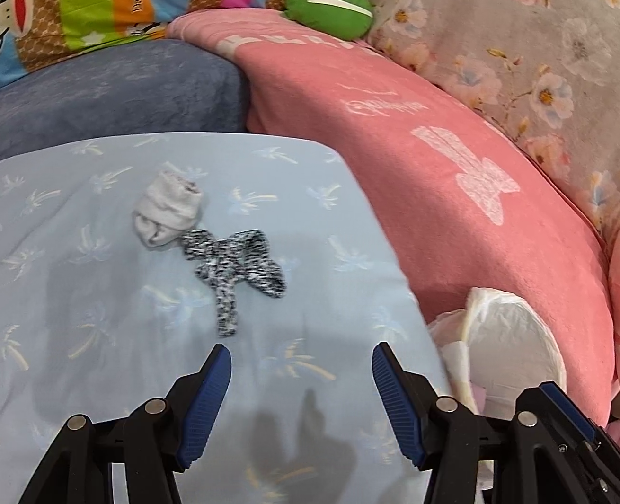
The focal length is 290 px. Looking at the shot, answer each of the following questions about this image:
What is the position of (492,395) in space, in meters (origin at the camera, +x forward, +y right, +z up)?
(0.386, 0.321, -0.241)

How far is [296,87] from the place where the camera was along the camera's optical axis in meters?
0.485

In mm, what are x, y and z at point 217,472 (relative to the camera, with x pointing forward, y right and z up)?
(145, -61, -145)

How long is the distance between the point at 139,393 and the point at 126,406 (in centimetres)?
1.4

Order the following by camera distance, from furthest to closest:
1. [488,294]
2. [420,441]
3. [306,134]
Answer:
[306,134]
[488,294]
[420,441]

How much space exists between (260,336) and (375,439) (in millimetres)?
125

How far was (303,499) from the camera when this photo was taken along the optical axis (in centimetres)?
14.8

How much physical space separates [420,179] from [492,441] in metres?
0.390

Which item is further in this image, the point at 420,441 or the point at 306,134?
the point at 306,134

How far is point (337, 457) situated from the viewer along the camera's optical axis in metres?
0.174

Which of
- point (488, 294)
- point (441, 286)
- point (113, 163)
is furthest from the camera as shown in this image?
point (441, 286)

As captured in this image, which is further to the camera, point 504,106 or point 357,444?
point 504,106

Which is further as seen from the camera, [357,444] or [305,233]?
[305,233]

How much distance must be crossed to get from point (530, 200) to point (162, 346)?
710 millimetres

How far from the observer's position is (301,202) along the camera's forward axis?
32.5cm

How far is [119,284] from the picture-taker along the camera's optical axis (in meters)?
0.202

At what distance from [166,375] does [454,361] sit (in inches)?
9.99

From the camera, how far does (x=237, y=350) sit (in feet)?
0.673

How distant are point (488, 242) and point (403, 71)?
74.3 cm

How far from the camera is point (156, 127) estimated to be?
1.658 feet

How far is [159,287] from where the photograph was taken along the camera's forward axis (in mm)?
214

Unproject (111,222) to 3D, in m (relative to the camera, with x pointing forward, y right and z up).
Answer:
(0.232, -0.190, 0.032)

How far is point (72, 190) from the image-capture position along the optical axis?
237 mm
